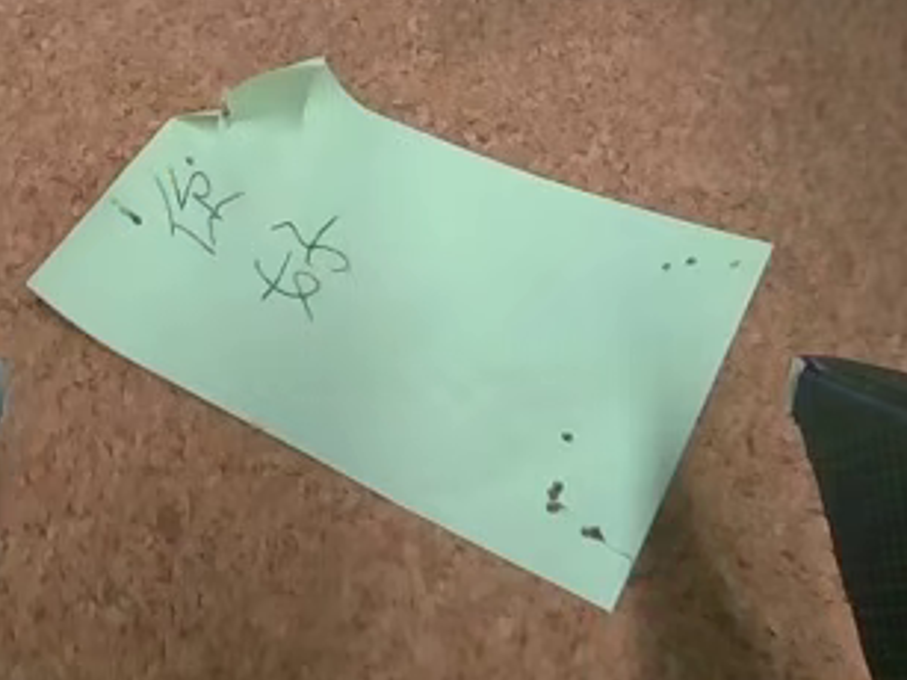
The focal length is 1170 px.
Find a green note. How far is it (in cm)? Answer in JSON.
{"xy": [471, 332], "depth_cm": 13.7}
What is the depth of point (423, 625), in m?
0.12
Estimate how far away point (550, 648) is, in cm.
11.5
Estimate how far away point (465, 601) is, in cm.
11.9
